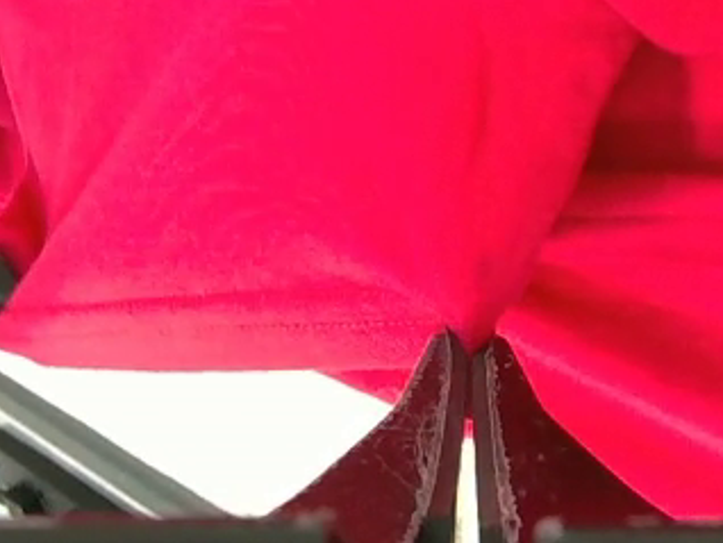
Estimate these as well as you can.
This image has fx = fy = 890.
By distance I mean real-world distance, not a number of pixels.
Prompt: Tell me how far it is between the spot at (678, 410) and the spot at (1, 128).
Response: 8.4 inches

Prompt: What distance separates the spot at (367, 257) from the camera?
Response: 6.2 inches

Prompt: Tell me how far into the scene the spot at (476, 64) sits, measured from the camera.
Response: 5.5 inches

Prompt: depth check: the spot at (494, 271) vs the spot at (1, 128), which is farther
Response: the spot at (1, 128)

Prompt: In this picture, how far from the camera is the spot at (678, 410)?
Response: 6.5 inches

Prompt: Compare the spot at (603, 228) with the spot at (214, 321): which one is closer to the camera?
Response: the spot at (603, 228)

Prompt: Can you estimate how far the spot at (603, 228) is from the spot at (214, 321)?
Response: 3.2 inches

